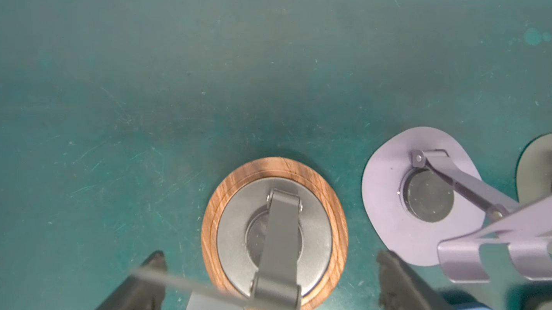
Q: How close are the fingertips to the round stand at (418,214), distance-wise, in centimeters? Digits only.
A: 13
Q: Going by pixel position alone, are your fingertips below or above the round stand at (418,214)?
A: below
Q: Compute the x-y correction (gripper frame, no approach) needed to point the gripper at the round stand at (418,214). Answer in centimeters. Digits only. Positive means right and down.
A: 10, 4
